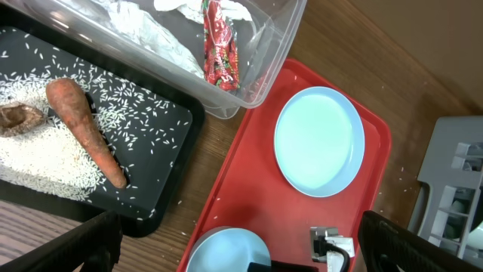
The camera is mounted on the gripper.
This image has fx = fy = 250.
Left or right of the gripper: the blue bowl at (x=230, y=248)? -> left
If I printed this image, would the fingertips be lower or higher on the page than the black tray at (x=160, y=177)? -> lower
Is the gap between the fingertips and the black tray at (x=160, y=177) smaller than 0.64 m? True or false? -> true
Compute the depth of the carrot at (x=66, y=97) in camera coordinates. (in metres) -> ~0.271 m
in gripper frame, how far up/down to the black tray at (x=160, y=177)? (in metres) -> 0.126 m down
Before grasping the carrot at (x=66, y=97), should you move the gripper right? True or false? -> false
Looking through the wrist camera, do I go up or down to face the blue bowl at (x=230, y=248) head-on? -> down
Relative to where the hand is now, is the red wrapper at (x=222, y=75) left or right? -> left
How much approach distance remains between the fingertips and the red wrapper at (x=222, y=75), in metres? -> ~0.292 m
